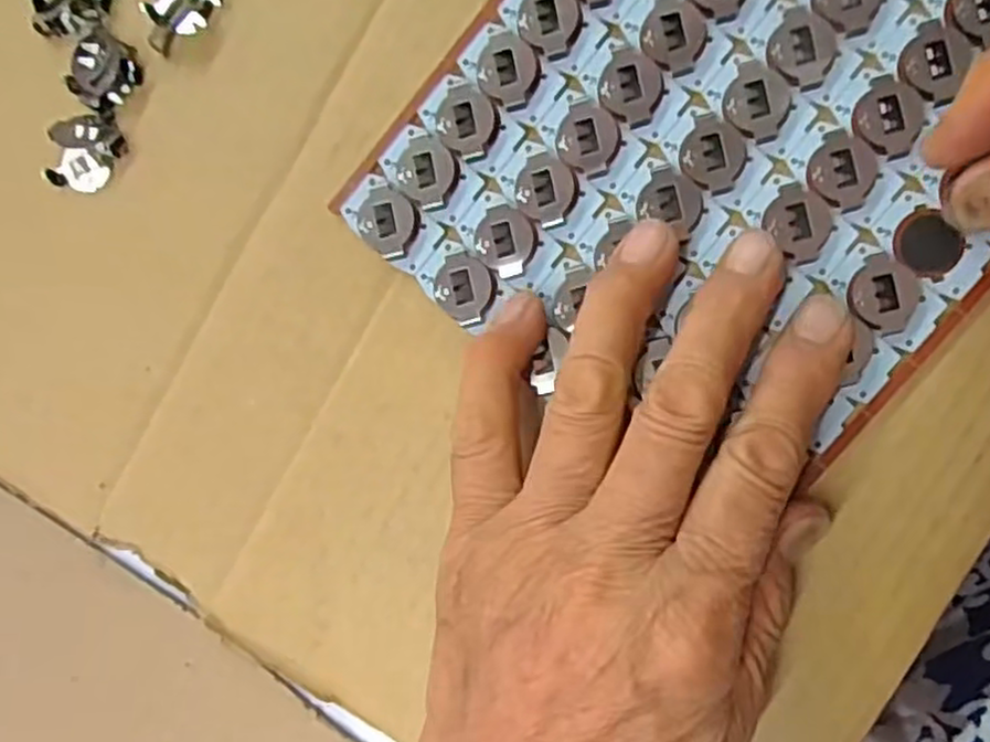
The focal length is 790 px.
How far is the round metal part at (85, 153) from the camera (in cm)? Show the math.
Edge pixels: (49, 138), (126, 139)
True size ≈ 2.4 cm
Apparent size = √((126 − 49)² + (139 − 138)²) = 77 px
Distance = focal length × true size / apparent size = 790 × 2.4 / 77 = 24.6 cm
